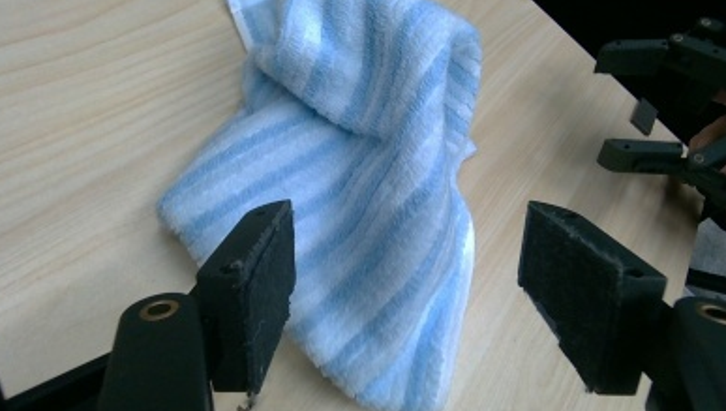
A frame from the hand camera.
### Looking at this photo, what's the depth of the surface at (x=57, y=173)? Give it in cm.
17.1cm

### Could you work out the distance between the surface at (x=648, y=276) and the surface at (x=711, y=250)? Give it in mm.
1890mm

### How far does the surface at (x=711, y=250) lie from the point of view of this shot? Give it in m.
1.472m

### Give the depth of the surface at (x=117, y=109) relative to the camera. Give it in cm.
19.3cm

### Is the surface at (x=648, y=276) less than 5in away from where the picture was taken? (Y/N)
Y

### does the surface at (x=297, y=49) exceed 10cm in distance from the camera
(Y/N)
Y

